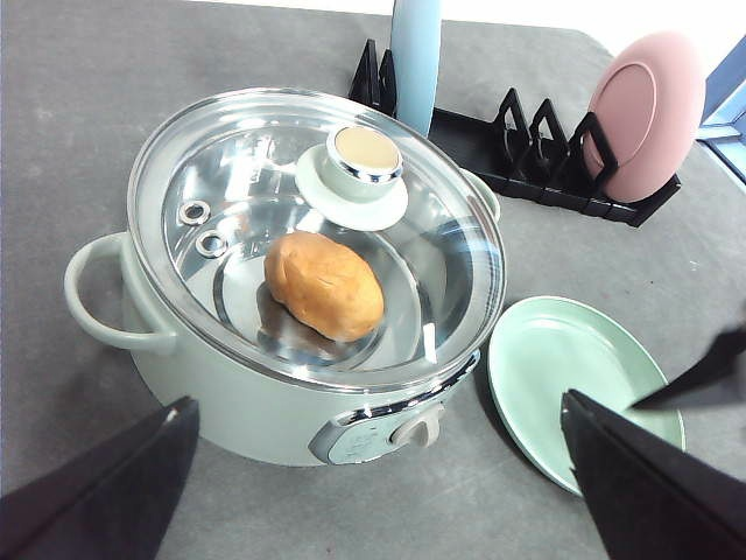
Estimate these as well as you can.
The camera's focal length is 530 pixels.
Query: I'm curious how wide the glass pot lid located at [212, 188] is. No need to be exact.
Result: 0.24 m
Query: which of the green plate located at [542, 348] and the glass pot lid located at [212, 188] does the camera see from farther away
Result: the green plate
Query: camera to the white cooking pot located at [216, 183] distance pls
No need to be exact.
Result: 0.38 m
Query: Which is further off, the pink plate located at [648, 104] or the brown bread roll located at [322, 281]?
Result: the pink plate
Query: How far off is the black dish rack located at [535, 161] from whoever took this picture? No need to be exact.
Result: 0.66 m
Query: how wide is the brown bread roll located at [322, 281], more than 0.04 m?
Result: yes
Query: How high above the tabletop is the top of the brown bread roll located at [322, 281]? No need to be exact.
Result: 0.11 m
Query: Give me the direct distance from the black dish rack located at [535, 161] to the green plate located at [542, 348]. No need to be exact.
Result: 0.25 m
